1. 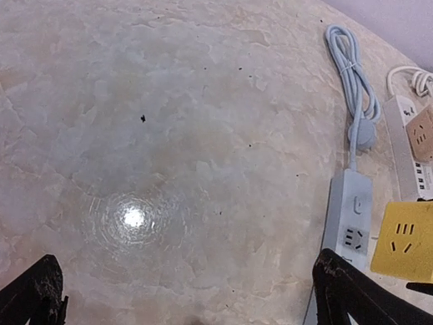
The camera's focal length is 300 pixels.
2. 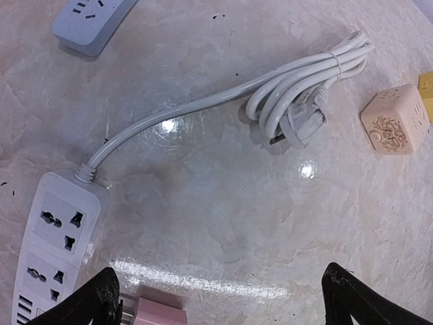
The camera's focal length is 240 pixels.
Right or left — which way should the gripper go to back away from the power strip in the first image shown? left
